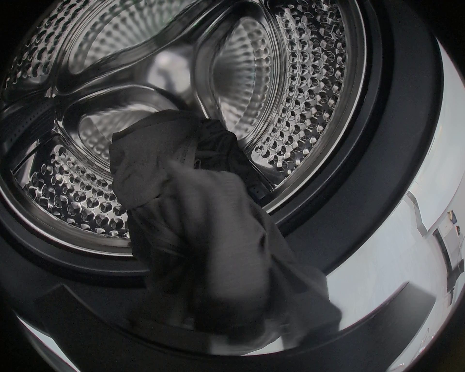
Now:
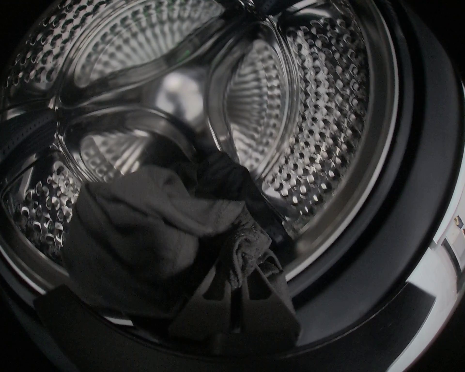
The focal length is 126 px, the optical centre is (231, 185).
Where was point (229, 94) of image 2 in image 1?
[217, 68]
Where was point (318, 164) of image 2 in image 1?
[302, 132]
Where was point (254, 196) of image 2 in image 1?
[241, 160]
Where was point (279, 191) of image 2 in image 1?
[266, 158]
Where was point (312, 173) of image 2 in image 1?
[297, 140]
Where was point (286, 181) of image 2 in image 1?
[272, 148]
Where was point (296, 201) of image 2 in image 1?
[280, 166]
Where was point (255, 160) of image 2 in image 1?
[244, 130]
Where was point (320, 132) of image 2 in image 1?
[305, 102]
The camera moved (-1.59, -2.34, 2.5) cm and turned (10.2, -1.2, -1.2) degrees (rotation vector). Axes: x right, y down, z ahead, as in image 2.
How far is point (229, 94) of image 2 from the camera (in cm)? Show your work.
Same point in image 1: (217, 68)
Lens distortion: too large to triangulate
Depth ≈ 19.6 cm
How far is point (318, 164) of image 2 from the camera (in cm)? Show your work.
Same point in image 1: (302, 132)
Lens distortion: too large to triangulate
Depth ≈ 21.4 cm
